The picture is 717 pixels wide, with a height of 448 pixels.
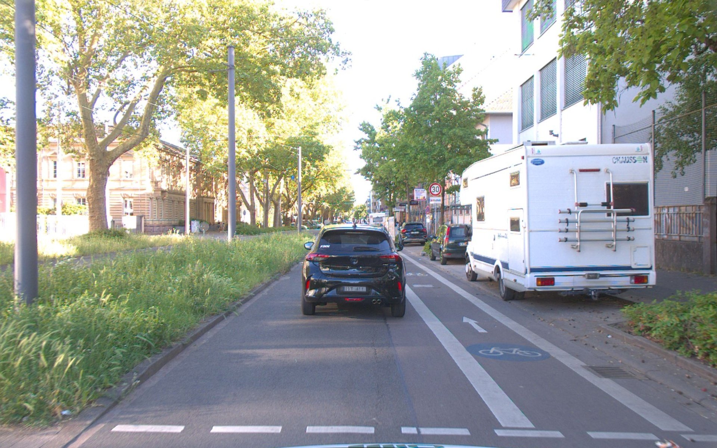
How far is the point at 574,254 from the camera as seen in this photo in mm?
10319

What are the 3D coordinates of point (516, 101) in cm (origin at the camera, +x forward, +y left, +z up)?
(3153, -796, 591)

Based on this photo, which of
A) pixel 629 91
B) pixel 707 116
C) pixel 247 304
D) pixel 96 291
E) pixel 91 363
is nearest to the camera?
pixel 91 363

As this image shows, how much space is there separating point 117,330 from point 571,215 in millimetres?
7165

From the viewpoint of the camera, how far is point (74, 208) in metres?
57.8

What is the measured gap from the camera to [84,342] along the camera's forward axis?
575cm

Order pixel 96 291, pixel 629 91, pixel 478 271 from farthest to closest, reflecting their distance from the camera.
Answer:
pixel 629 91 → pixel 478 271 → pixel 96 291

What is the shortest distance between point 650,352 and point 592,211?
3531 millimetres

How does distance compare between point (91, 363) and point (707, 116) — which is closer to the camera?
point (91, 363)

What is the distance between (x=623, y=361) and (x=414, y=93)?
24.1m

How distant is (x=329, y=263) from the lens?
9.05 m

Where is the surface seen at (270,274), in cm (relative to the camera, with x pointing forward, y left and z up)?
(1591, 246, -136)

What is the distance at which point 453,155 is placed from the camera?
94.4 feet

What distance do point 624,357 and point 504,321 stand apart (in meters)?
2.99

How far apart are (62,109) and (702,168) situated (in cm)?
3494

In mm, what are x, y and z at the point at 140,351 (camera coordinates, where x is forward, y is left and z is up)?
(6268, 2328, -1304)

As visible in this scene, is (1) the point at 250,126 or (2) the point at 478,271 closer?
(2) the point at 478,271

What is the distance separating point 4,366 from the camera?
486 cm

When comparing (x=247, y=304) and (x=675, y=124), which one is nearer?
(x=247, y=304)

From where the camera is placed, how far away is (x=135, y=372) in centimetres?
582

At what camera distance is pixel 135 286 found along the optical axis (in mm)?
8708

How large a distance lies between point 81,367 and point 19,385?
1.66 ft

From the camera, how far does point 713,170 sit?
21101mm
